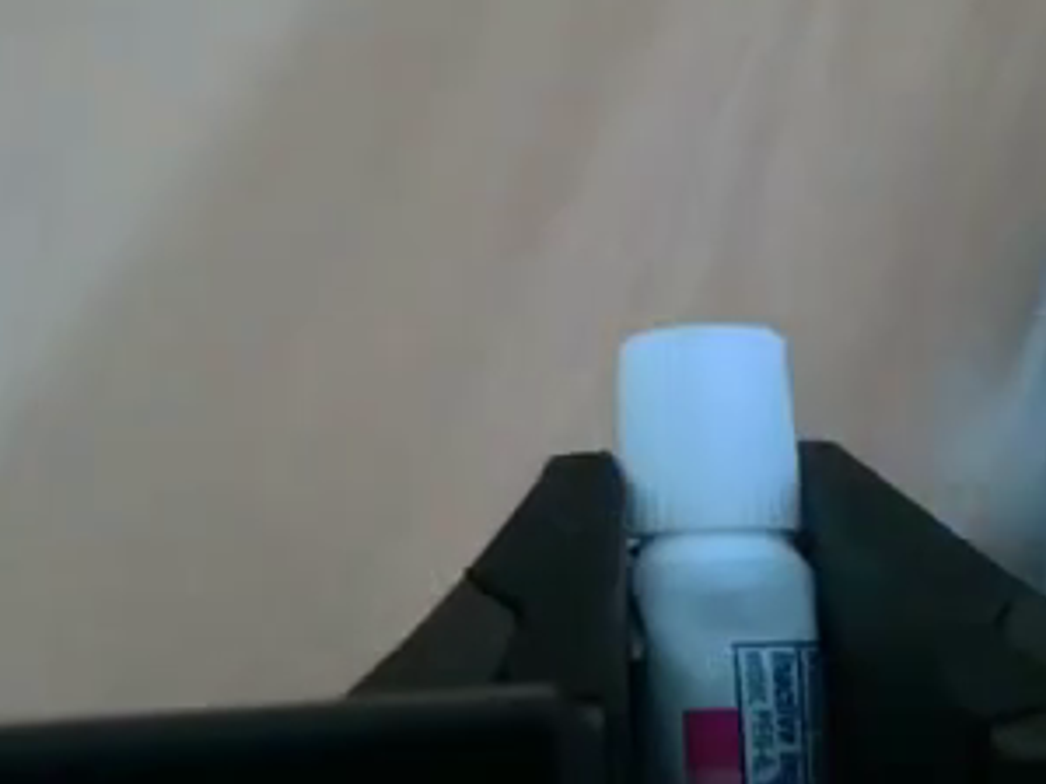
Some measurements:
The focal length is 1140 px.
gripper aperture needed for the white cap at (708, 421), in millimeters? approximately 14 mm
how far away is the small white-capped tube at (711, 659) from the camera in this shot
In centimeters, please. approximately 7.9 cm
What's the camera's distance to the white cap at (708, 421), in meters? approximately 0.090 m
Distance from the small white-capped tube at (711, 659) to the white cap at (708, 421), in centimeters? approximately 1.9 cm
